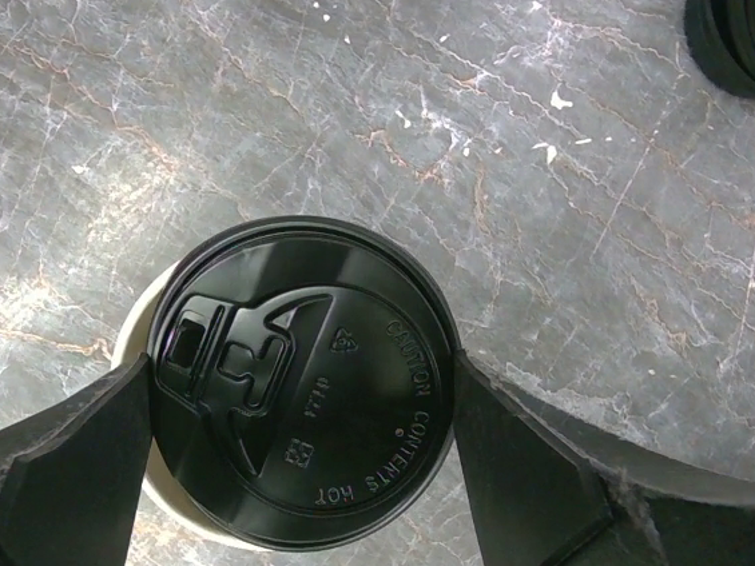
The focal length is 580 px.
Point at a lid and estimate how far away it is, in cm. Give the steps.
Location: (302, 342)
Opposite edges: (304, 218), (304, 549)
Size in pixels = 549 - 218 = 331 px
Physical size ≈ 8.8 cm
Depth = focal length × physical size / size in pixels = 580 × 8.8 / 331 = 15.4 cm
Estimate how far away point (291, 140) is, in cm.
26.8
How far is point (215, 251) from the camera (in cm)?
15.0
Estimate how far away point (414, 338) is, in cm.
14.7
